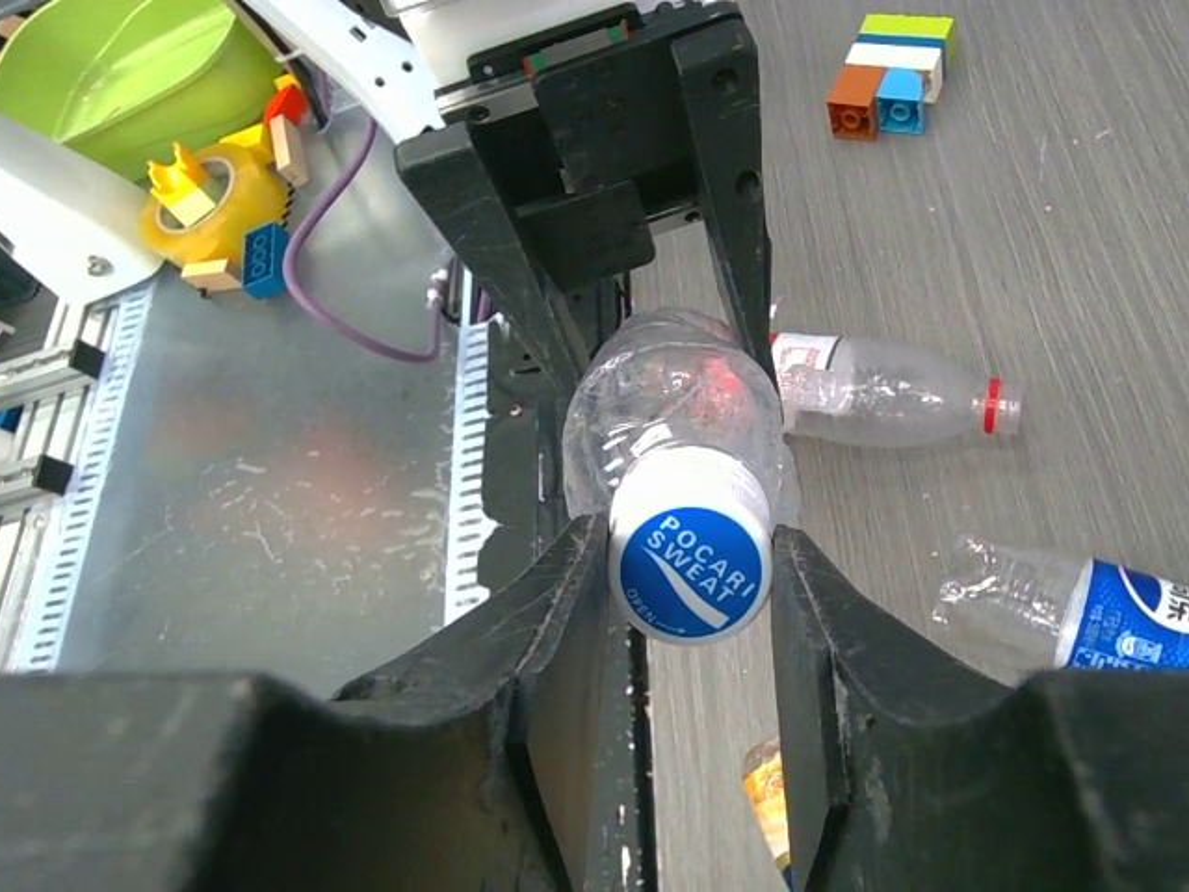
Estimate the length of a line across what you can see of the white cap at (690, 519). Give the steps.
Actual span ≈ 3.5 cm
Opposite edges: (686, 644), (693, 447)
Apparent span = √((693 − 686)² + (644 − 447)²) = 197 px
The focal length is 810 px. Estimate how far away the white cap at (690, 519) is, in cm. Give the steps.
Depth = focal length × actual span / apparent span = 810 × 3.5 / 197 = 14.4 cm
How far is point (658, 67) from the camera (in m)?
0.223
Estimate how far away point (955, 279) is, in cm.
51.3
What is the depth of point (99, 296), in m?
0.751
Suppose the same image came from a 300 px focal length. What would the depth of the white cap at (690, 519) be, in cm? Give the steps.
Depth = focal length × actual span / apparent span = 300 × 3.5 / 197 = 5.3 cm
